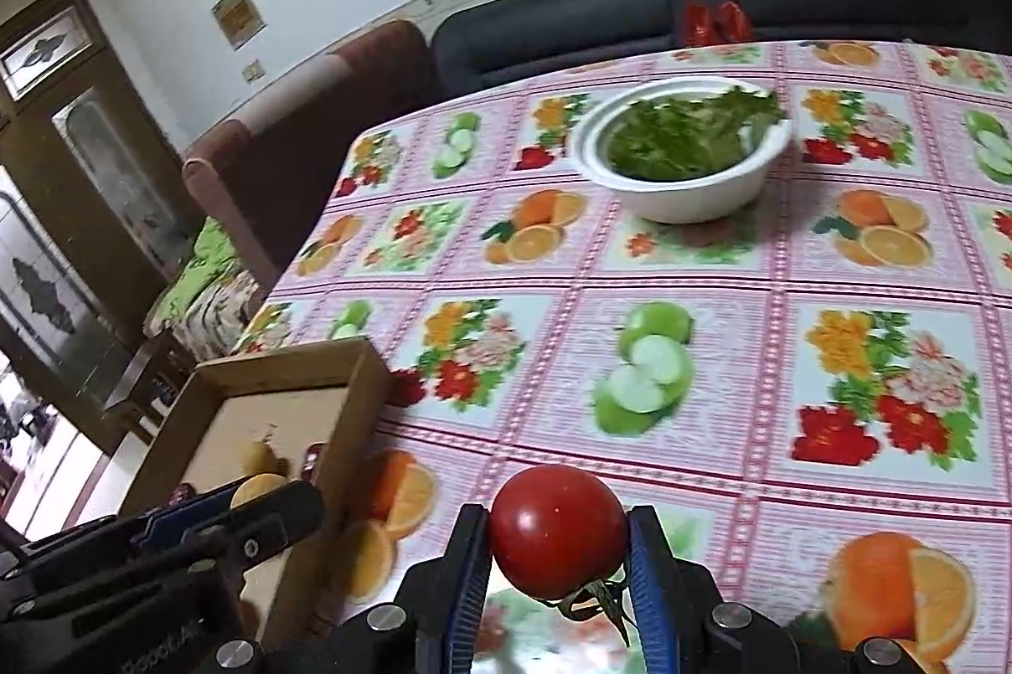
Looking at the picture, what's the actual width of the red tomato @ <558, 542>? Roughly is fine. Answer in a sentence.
A grasp on the red tomato @ <558, 542> requires a jaw opening of about 3 centimeters.

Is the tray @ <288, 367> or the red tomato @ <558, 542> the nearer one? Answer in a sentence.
The nearer to the camera, of the tray @ <288, 367> and the red tomato @ <558, 542>, is the red tomato.

